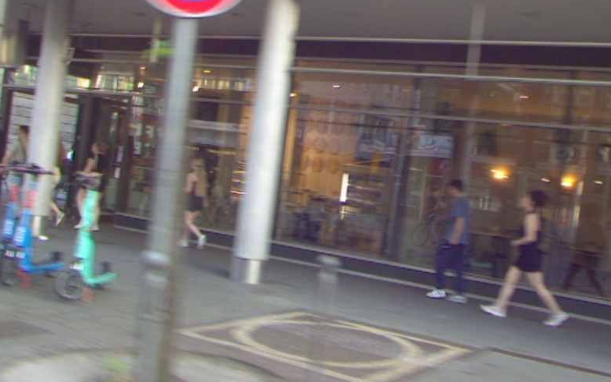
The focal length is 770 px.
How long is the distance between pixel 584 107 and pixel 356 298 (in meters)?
6.79

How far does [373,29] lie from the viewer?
11.9 m

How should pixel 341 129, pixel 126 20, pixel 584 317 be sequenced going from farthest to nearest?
1. pixel 341 129
2. pixel 126 20
3. pixel 584 317

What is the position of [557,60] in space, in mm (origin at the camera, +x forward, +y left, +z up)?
(10978, -3700, 1852)

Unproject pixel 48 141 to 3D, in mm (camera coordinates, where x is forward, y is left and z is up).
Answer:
(12492, 3932, 731)

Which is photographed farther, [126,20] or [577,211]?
[577,211]

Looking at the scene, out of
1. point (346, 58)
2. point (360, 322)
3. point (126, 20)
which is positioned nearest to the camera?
point (360, 322)

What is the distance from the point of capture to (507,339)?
8.10 meters

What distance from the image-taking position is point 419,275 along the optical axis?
1206 cm

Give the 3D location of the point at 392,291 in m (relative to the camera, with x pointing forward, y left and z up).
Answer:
(10.95, -1.26, -1.40)

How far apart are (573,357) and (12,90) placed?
48.1 ft

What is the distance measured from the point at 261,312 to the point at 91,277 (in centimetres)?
176

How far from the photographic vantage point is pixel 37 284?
8.81 metres

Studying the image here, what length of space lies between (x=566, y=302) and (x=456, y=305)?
1.69m

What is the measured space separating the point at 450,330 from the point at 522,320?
1.95m

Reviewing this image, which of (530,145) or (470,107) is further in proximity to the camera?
(530,145)

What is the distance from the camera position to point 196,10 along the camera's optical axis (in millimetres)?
4314

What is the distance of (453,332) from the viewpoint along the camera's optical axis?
26.5ft

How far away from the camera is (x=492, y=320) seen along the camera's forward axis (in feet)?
31.1

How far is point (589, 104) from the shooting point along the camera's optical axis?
13567 millimetres

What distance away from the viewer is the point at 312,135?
18.7 m

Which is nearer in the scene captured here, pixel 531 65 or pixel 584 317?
pixel 584 317

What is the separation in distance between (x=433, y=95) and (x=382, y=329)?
20.4 feet
